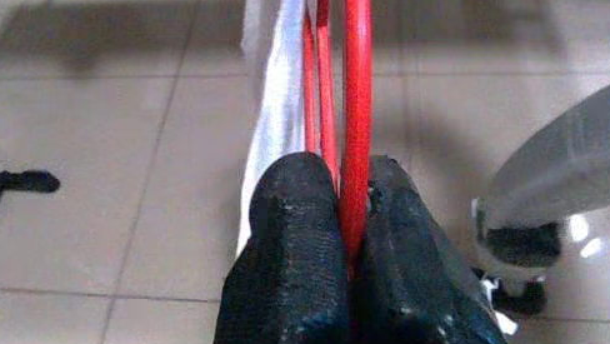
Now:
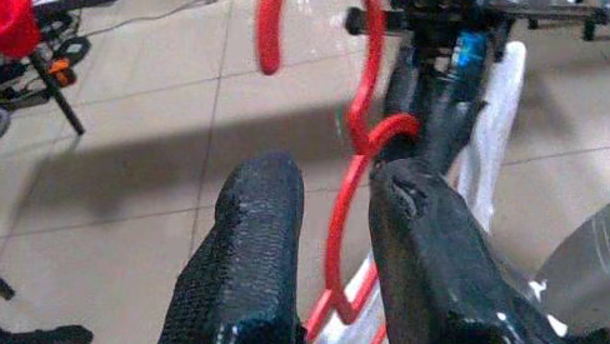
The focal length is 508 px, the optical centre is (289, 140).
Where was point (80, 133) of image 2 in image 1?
out of view
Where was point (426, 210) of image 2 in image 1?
on the gripper
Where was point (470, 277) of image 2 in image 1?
on the gripper
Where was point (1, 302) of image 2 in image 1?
out of view
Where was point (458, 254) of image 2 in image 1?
on the gripper
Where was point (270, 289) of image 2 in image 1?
on the gripper
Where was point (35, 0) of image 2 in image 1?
out of view
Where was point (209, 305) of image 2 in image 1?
on the gripper
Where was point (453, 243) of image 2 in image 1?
on the gripper
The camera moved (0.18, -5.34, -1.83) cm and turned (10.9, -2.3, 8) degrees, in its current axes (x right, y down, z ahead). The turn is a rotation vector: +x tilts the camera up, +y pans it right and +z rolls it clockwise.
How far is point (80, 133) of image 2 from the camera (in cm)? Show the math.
Same point in image 1: out of view, so can't triangulate
Depth ≈ 155.9 cm
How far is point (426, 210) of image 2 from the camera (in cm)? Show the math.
Same point in image 1: it moves with the camera, so can't triangulate
Depth ≈ 7.4 cm
